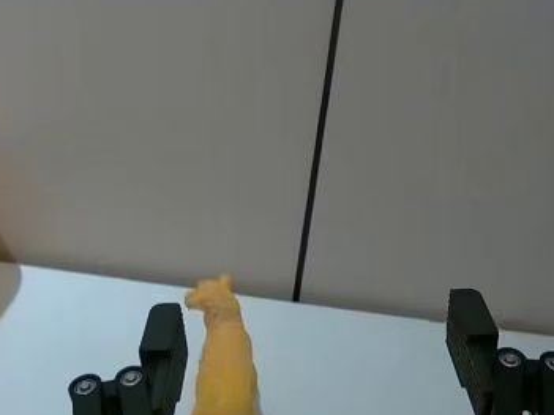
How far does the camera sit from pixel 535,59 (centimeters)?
35.1 centimeters
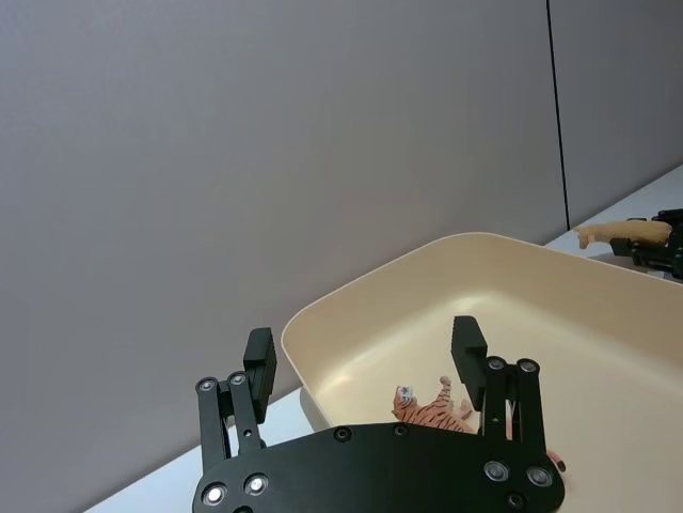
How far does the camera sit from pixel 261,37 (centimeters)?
33.2 centimeters
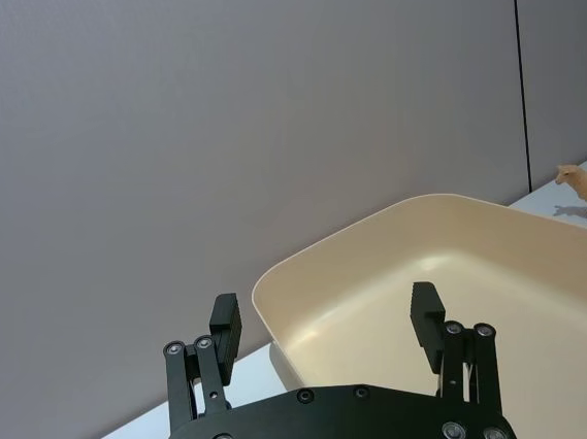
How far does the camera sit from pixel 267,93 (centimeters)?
37.0 centimeters
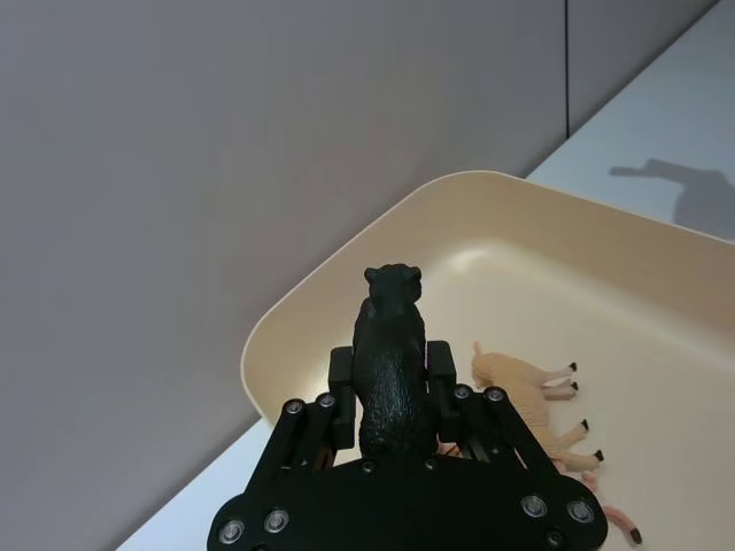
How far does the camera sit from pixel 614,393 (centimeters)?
28.9 centimeters
